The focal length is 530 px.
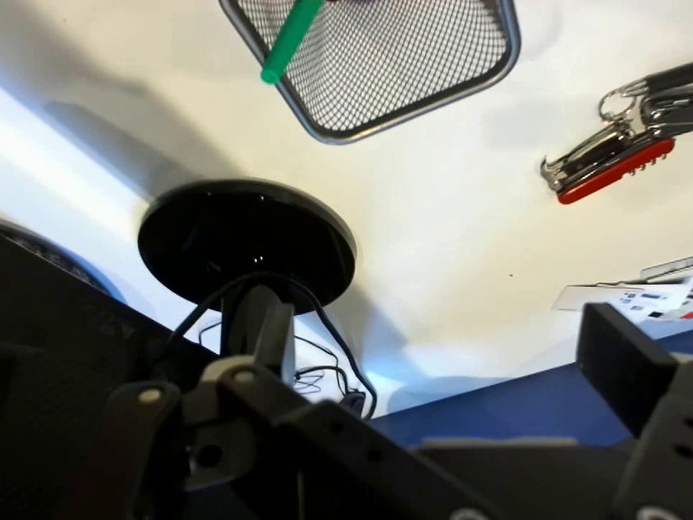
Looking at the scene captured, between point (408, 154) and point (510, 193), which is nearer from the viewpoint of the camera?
point (408, 154)

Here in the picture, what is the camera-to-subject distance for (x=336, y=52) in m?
0.238

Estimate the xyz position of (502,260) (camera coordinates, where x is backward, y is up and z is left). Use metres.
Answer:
(-0.515, 0.000, -0.151)

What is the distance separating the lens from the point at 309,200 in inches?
17.20

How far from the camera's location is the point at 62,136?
1.274 ft

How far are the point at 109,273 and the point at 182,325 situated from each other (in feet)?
0.602

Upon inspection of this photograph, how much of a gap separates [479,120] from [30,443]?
0.338 meters

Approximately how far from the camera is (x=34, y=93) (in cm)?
35.8

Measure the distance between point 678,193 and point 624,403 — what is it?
388mm

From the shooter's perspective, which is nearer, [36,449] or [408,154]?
[36,449]

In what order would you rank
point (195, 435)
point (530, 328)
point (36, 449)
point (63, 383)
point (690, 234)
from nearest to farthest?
point (195, 435)
point (36, 449)
point (63, 383)
point (690, 234)
point (530, 328)

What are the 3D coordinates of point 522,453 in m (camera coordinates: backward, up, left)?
(-0.093, -0.034, -0.031)

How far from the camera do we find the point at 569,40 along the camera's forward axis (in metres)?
0.335

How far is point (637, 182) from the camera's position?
17.19 inches

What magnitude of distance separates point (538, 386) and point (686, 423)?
26.75 inches

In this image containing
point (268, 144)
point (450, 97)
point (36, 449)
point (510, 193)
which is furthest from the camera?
point (510, 193)

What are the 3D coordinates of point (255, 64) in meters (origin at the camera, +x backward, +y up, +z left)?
(-0.343, 0.127, 0.059)

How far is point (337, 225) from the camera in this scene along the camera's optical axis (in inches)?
17.85

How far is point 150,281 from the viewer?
1.739 feet

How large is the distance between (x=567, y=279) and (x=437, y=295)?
132 mm

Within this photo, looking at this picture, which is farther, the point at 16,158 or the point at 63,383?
the point at 16,158

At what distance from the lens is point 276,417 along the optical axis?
96mm

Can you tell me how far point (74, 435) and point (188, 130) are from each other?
217 mm
